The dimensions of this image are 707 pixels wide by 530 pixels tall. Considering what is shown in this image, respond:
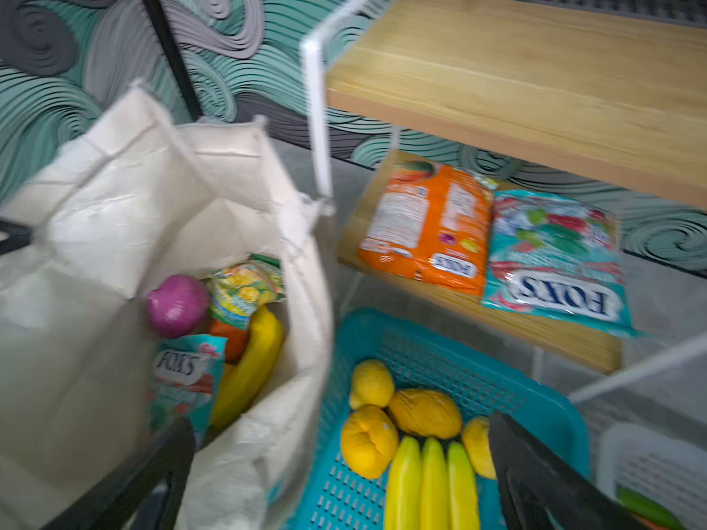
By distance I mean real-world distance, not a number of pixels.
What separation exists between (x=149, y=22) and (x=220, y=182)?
0.57 m

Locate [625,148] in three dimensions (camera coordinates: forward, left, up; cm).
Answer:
(16.2, -14.1, 5.7)

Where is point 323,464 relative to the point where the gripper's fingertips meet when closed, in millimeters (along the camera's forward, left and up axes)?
(266, 31, -176)

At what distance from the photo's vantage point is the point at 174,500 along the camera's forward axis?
0.08m

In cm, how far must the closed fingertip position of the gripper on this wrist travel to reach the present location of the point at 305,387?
11.8

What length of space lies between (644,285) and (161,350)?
2.402ft

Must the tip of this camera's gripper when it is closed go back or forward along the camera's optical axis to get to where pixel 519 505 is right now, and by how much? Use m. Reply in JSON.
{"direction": "back", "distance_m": 0.021}

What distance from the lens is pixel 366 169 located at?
65.2 centimetres

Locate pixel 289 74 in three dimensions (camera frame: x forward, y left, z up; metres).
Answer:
(0.606, 0.135, 0.370)

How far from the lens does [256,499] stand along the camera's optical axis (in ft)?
0.60

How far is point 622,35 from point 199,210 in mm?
445

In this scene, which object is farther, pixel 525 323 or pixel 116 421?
pixel 116 421

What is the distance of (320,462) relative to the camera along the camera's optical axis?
361mm

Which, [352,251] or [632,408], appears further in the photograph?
[632,408]

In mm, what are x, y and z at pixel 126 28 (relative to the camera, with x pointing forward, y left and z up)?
(573, 462, 450)

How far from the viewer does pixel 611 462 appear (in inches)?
11.32

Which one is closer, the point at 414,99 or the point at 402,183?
the point at 414,99

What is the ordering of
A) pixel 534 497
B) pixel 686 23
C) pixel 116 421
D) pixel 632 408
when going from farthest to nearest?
pixel 632 408, pixel 116 421, pixel 686 23, pixel 534 497

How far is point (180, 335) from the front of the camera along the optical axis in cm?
35.3

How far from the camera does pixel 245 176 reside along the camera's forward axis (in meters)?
0.28

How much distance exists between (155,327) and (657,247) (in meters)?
0.81

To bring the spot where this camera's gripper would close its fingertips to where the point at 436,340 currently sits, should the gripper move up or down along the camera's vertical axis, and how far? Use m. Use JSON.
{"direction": "down", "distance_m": 0.030}

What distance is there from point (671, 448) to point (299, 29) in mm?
731

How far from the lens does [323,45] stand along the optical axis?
173 millimetres

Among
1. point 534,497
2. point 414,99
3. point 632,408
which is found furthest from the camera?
point 632,408

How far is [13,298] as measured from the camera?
0.24 metres

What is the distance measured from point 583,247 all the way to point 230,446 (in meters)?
0.35
